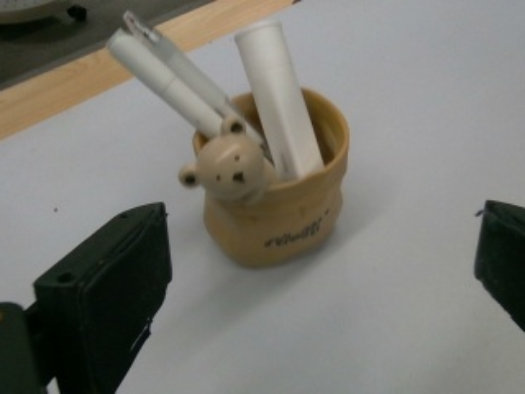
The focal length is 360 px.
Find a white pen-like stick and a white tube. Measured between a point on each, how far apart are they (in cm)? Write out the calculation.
White pen-like stick: pixel (132, 53), depth ≈ 14.7 cm
White tube: pixel (260, 40), depth ≈ 16.1 cm
Offset in the image plane ≈ 5.3 cm
Depth offset = 16.1 − 14.7 = 1.4 cm
Distance = √(offset in the image plane² + depth offset²) = √(5.3² + 1.4²) = 5.5 cm
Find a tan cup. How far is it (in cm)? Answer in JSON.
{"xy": [264, 232], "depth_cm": 18.2}
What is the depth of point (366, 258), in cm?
22.2
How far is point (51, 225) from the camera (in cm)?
24.0
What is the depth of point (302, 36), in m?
0.351
